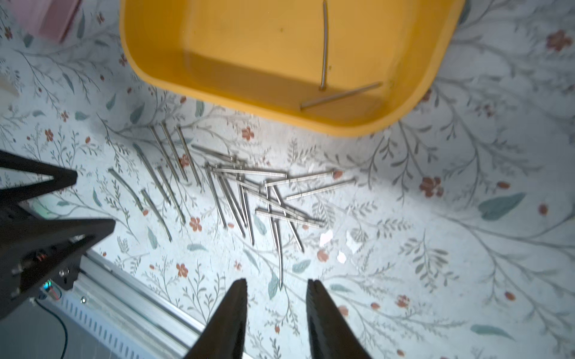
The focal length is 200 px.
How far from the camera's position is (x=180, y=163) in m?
0.249

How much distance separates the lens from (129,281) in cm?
29.1

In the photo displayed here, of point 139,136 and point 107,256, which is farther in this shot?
point 107,256

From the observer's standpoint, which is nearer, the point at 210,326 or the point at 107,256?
the point at 210,326

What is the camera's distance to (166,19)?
20.5cm

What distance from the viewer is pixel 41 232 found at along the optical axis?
0.137 m

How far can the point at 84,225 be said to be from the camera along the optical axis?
159mm

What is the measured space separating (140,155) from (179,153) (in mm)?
60

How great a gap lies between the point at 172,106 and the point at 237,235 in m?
0.166

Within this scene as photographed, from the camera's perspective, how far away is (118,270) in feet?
0.967

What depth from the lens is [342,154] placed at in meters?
0.198

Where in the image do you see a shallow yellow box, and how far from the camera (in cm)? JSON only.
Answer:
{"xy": [236, 46], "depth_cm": 21.5}

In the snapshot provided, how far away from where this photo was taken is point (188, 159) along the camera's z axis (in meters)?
0.245

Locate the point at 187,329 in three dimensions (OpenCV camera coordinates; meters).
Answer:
(-0.124, 0.193, 0.270)

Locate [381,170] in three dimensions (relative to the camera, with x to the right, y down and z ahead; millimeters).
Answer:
(96, -5, 190)

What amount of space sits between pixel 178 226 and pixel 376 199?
0.235 metres

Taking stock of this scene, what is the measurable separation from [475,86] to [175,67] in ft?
0.937

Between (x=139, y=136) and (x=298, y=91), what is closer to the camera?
(x=298, y=91)
